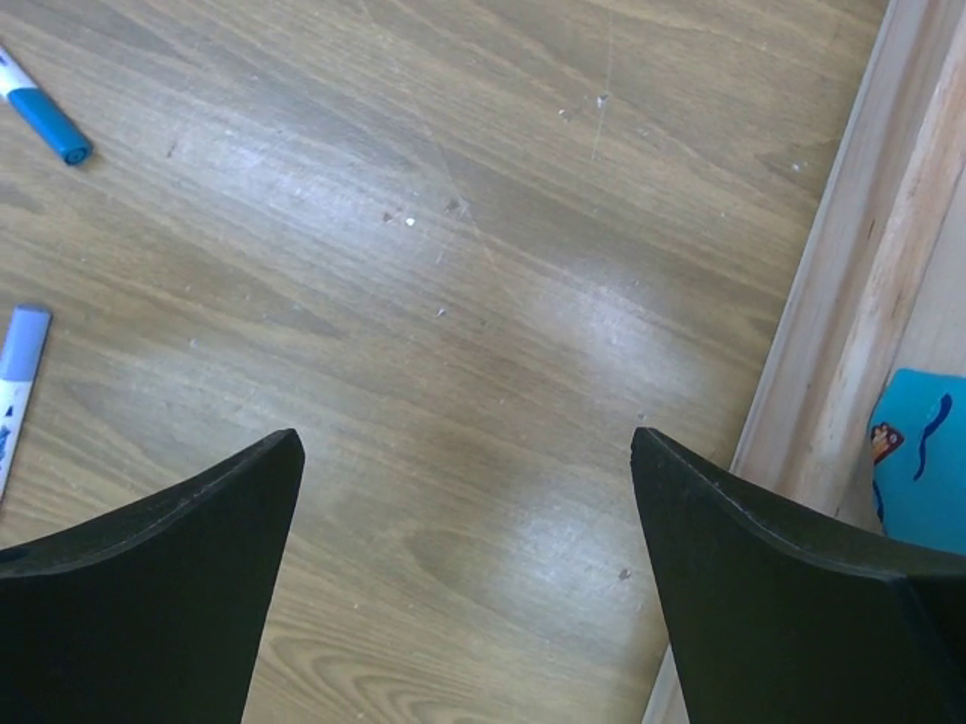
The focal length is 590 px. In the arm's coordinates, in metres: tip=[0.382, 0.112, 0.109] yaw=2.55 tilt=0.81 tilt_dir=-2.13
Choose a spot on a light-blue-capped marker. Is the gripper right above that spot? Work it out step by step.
Light-blue-capped marker: at (79, 147)
Spot straight below the gripper: (479, 400)
Error right in the image ≈ -0.157 m
Error up in the image ≈ 0.103 m
Image right, in the arm's axes = (cos(yaw), sin(yaw)) = (cos(2.55), sin(2.55)) = (-0.830, 0.558)
Image up, in the arm's axes = (-sin(yaw), cos(yaw)) = (-0.558, -0.830)
Move = error right × image right + error up × image up = -0.157 × (-0.830, 0.558) + 0.103 × (-0.558, -0.830) = (0.073, -0.173) m
New position = tip + move = (0.382, 0.112) + (0.073, -0.173) = (0.455, -0.061) m
Length of the move = √(0.073² + (-0.173)²) = 0.188 m
Lined up (within 0.02 m)? 0.188 ≥ 0.02, so no
